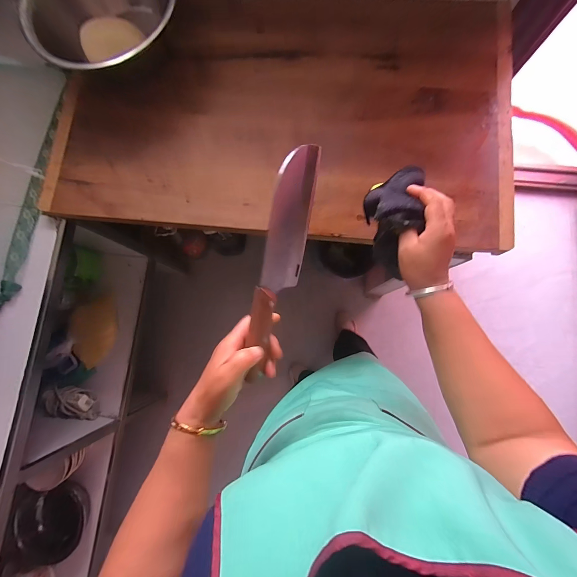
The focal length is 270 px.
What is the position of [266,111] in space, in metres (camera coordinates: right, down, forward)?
(-0.049, -0.391, 0.587)

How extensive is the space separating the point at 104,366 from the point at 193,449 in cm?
80.2

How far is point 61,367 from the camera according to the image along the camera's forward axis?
0.84m

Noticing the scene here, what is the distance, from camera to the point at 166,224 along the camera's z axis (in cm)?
57.8

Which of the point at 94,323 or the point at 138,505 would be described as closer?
the point at 138,505

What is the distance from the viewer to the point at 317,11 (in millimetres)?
624

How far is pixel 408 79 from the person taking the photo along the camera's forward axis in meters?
0.60

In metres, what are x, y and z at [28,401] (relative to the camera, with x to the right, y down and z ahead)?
(-0.561, 0.243, 0.573)

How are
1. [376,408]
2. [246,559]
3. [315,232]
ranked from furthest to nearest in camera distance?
[315,232], [376,408], [246,559]

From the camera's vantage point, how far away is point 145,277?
970 mm

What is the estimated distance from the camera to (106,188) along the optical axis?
1.942 feet

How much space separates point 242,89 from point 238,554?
0.76 metres

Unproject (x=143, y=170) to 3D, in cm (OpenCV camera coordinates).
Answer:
(-32.3, -26.3, 59.5)

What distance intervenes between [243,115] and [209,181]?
16.7 centimetres

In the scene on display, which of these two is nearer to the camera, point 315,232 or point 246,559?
point 246,559

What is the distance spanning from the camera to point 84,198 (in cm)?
58.4

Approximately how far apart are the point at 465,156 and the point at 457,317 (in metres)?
0.42

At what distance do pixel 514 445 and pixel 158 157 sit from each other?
760 millimetres

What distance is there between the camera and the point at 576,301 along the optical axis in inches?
46.16

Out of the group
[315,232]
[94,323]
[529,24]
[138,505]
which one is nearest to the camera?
[138,505]

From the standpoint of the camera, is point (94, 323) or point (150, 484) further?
point (94, 323)

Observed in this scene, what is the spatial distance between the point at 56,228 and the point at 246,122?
0.50m

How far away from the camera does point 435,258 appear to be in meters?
0.32
